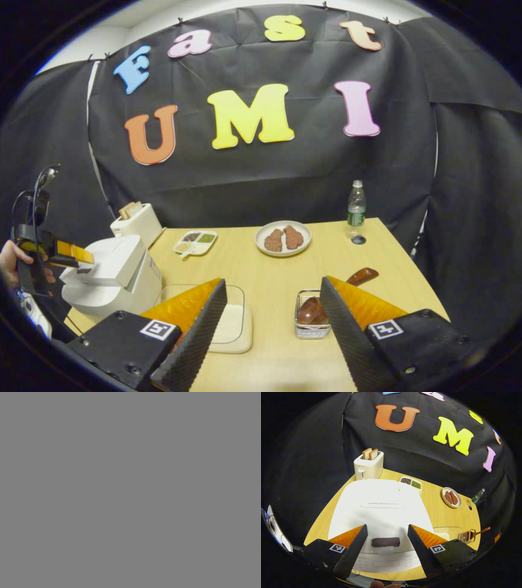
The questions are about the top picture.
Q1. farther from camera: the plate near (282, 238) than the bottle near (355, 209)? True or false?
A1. True

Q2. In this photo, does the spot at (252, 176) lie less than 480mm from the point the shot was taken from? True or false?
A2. False

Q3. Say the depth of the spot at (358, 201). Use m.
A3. 0.560m

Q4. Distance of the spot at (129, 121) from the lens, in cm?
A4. 73.4cm

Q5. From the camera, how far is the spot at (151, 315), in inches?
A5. 2.9in

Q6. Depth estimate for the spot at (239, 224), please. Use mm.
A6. 906mm

